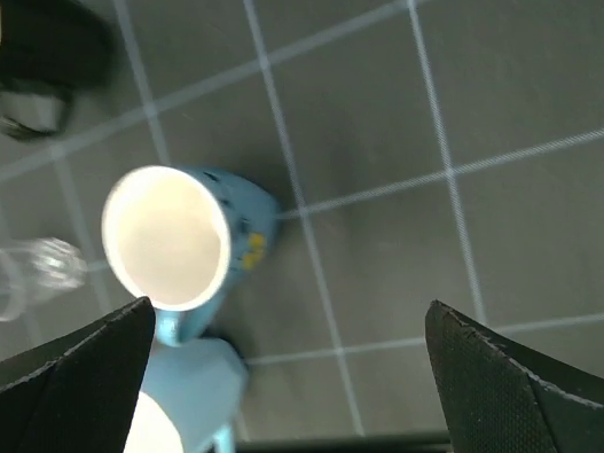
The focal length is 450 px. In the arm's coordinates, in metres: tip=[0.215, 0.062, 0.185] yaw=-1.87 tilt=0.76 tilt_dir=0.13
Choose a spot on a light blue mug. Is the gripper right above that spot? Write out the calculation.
Light blue mug: at (186, 232)
Spot straight below the gripper: (384, 236)
Offset right in the image: about -0.093 m
Offset up in the image: about 0.010 m
Image right, in the arm's axes = (cos(yaw), sin(yaw)) = (cos(-1.87), sin(-1.87)) = (-0.295, -0.956)
Image up, in the arm's axes = (-sin(yaw), cos(yaw)) = (0.956, -0.295)
Move = offset right * image right + offset up * image up = -0.093 * (-0.295, -0.956) + 0.010 * (0.956, -0.295) = (0.037, 0.086) m
Goal = tip + move = (0.215, 0.062) + (0.037, 0.086) = (0.252, 0.148) m
Distance to move = sqrt(0.037^2 + 0.086^2) = 0.094 m
Lined up (within 0.02 m)? 0.094 >= 0.02, so no
